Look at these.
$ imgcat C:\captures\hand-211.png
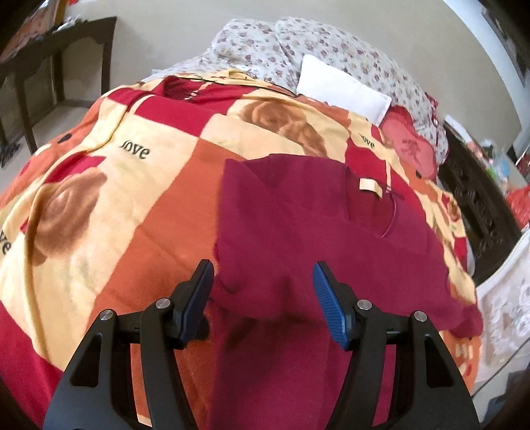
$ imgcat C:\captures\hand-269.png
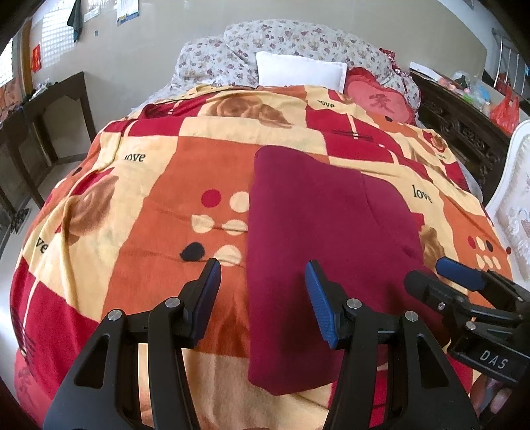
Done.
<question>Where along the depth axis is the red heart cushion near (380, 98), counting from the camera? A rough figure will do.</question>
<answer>About 709 mm from the camera.</answer>
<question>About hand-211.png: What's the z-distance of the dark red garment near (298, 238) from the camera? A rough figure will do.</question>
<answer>216 mm from the camera.</answer>
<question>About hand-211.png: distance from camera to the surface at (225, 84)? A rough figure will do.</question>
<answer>It's 386 mm away.</answer>
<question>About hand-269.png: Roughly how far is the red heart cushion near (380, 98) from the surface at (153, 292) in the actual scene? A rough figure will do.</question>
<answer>Just about 1047 mm.</answer>
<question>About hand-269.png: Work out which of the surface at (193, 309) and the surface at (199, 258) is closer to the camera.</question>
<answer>I'd say the surface at (193, 309).</answer>
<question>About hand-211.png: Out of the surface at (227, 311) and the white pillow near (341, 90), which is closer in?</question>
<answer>The surface at (227, 311) is closest.</answer>
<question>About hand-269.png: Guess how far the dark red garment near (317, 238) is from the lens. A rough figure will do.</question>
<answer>Roughly 174 mm.</answer>
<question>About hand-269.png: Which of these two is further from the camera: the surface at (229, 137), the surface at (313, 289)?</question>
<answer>The farther one is the surface at (229, 137).</answer>
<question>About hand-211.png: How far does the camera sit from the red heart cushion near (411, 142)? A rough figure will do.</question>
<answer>I'd estimate 688 mm.</answer>
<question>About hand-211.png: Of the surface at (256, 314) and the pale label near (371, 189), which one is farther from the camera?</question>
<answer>The pale label near (371, 189) is farther.</answer>
